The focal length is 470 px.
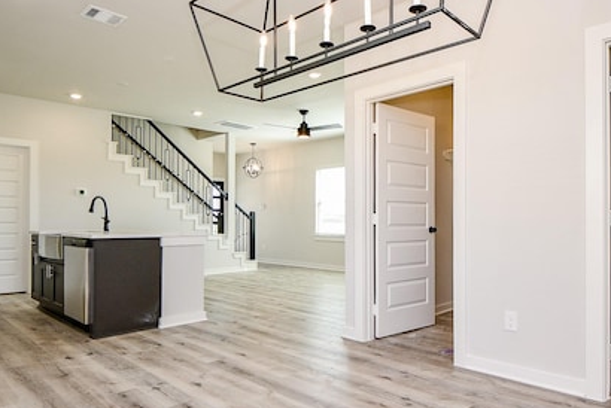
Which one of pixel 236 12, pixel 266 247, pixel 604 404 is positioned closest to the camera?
pixel 604 404

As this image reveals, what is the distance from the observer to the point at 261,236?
448 inches

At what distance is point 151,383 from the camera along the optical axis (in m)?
2.92

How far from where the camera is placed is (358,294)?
3.93 metres

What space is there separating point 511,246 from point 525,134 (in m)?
0.72

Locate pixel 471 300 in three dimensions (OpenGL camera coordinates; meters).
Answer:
(1.15, -0.67, -3.20)

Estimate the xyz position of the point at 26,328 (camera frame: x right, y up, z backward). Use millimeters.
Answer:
(-2690, -1204, -4460)

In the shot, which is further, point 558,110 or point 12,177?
point 12,177

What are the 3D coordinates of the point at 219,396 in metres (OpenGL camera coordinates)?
(-0.50, -1.13, -2.69)

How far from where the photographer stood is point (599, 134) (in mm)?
2683

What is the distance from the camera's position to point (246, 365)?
3.27 m

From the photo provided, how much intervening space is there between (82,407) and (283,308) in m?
3.04

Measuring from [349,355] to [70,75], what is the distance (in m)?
4.58

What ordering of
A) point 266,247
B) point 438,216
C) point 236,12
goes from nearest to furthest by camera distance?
point 236,12
point 438,216
point 266,247

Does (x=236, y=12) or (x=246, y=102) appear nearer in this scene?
(x=236, y=12)

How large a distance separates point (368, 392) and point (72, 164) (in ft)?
19.6

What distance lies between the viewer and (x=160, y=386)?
2.87m

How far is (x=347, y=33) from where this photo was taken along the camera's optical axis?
419 centimetres

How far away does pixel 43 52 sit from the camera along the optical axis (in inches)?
191

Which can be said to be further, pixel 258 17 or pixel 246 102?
pixel 246 102

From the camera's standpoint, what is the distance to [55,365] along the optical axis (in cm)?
330

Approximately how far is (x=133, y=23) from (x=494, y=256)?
3.53m

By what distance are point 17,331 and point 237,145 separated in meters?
7.02
